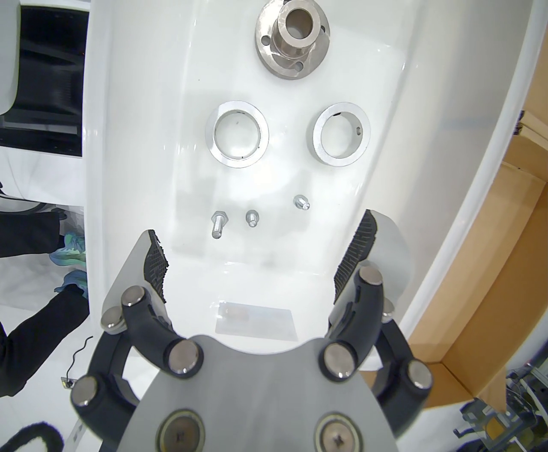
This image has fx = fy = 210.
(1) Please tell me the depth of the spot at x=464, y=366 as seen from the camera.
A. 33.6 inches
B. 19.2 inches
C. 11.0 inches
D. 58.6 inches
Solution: C.
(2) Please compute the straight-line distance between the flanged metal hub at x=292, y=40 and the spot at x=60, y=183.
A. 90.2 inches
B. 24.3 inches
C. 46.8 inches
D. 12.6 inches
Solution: B.
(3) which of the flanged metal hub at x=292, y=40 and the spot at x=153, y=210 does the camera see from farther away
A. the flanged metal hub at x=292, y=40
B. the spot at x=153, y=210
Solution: B.
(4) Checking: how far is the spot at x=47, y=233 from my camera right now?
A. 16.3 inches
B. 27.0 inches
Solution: B.
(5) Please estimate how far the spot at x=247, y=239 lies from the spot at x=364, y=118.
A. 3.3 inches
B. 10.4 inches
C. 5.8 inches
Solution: C.
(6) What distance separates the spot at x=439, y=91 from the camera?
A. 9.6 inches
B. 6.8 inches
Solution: B.
